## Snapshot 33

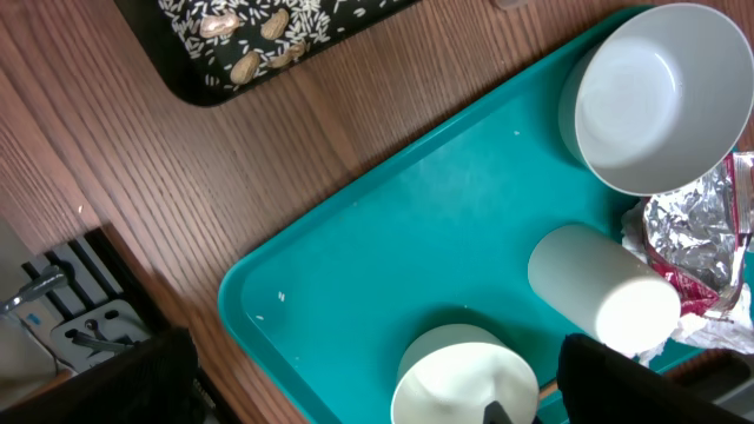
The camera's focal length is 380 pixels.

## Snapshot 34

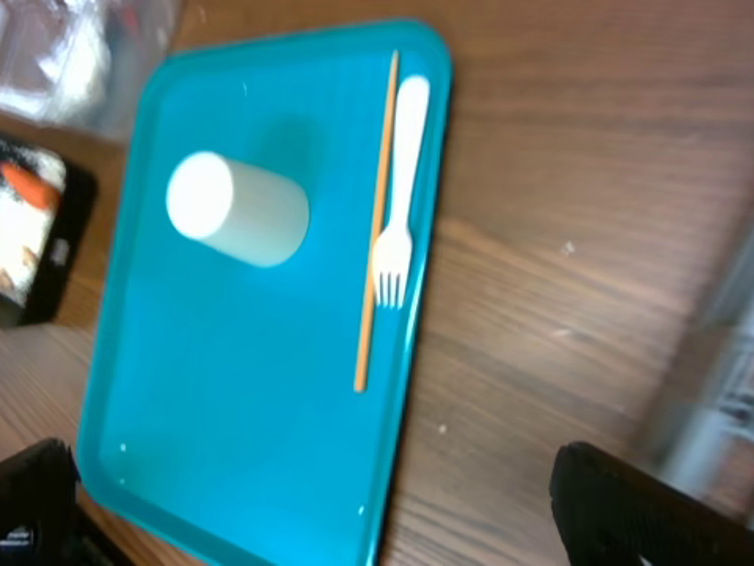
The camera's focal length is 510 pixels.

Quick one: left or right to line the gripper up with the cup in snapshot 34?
Left
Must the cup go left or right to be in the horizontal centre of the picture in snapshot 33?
Left
